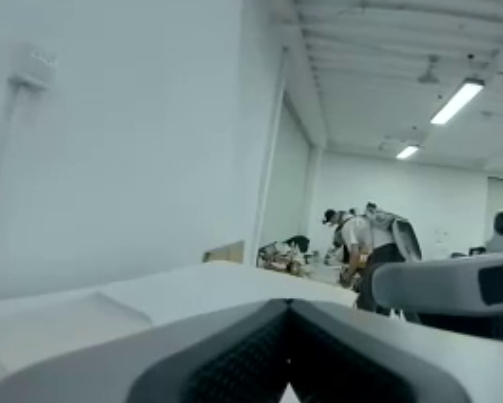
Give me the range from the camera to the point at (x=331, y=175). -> 475 centimeters
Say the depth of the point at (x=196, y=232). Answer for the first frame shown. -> 140 centimeters
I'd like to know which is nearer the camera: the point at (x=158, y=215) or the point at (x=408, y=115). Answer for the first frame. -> the point at (x=158, y=215)
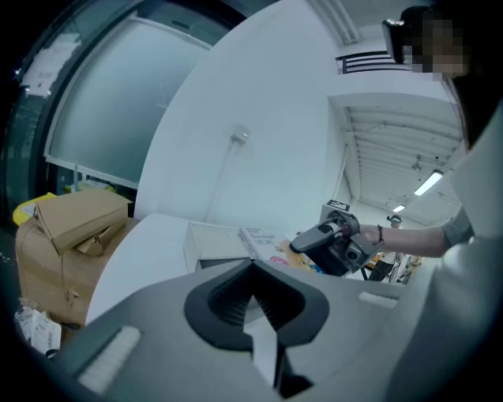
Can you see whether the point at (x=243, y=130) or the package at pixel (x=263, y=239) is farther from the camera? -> the point at (x=243, y=130)
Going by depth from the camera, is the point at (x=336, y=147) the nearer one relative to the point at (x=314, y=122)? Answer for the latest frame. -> no
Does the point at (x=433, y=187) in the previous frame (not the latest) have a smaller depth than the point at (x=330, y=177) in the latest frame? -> no
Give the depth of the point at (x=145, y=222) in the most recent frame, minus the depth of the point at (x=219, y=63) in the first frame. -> -102 centimeters
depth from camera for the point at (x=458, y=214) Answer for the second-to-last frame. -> 416 centimeters
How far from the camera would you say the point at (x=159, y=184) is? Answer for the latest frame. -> 41 centimeters
